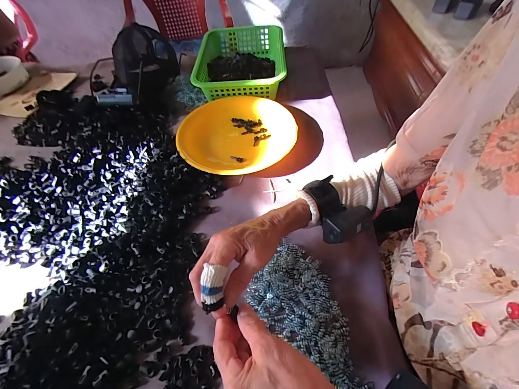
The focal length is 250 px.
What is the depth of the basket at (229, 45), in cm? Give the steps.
Endpoints: (190, 74), (287, 74)
Real size ≈ 25.6 cm
Size in the image = 287 - 190 = 97 px
Depth = focal length * real size / size in the image = 250 * 25.6 / 97 = 66.0 cm
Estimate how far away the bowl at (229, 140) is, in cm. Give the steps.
Endpoints: (175, 135), (297, 135)
Real size ≈ 26.0 cm
Size in the image = 297 - 175 = 122 px
Depth = focal length * real size / size in the image = 250 * 26.0 / 122 = 53.3 cm
